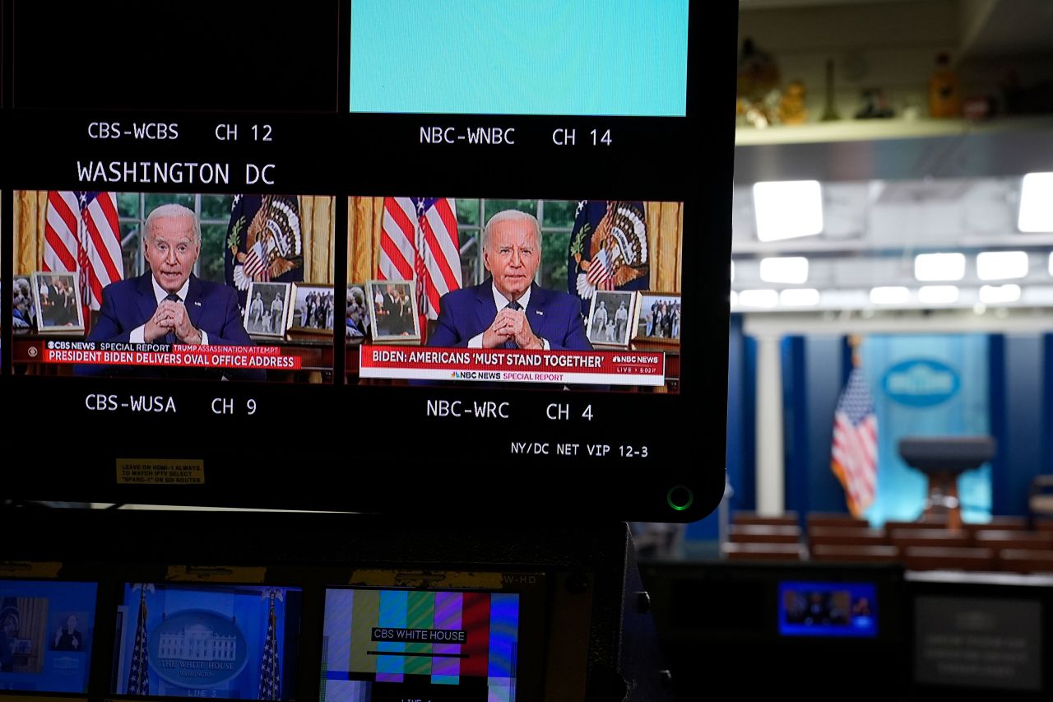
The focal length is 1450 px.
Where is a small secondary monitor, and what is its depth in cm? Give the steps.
Pixel: (828, 609)
Edges: (779, 607), (876, 611)
Span in the image = sqrt((876 - 779)^2 + (611 - 607)^2) = 97 px
Physical span: about 14.0 cm
Depth = focal length * physical span / span in the image = 1450 * 14.0 / 97 = 209.3 cm
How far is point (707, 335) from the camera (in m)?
1.035
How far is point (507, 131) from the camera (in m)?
1.053
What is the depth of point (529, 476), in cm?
104.4
